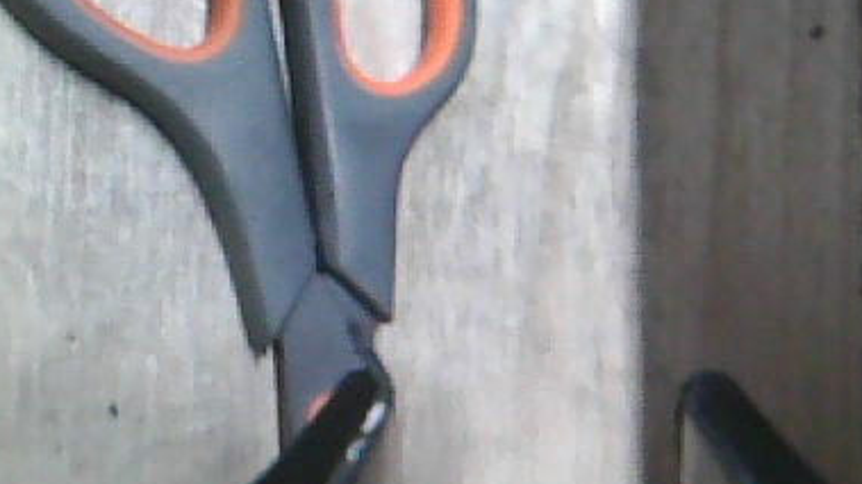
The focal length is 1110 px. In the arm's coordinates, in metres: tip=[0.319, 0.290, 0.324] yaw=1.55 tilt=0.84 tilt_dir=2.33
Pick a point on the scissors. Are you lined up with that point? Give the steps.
Scissors: at (251, 14)
Where the gripper would land if it went straight down: (244, 429)
Error right in the picture ~ -0.007 m
Error up in the picture ~ 0.066 m
Picture right, in the arm's axes = (cos(yaw), sin(yaw)) = (cos(1.55), sin(1.55)) = (0.021, 1.000)
Picture up, in the arm's axes = (-sin(yaw), cos(yaw)) = (-1.000, 0.021)
Move = error right * picture right + error up * picture up = -0.007 * (0.021, 1.000) + 0.066 * (-1.000, 0.021) = (-0.066, -0.006) m
Goal = tip + move = (0.319, 0.290) + (-0.066, -0.006) = (0.253, 0.284) m
Length of the move = sqrt((-0.066)**2 + (-0.006)**2) = 0.066 m
Lined up (within 0.02 m)? 0.066 >= 0.02, so no
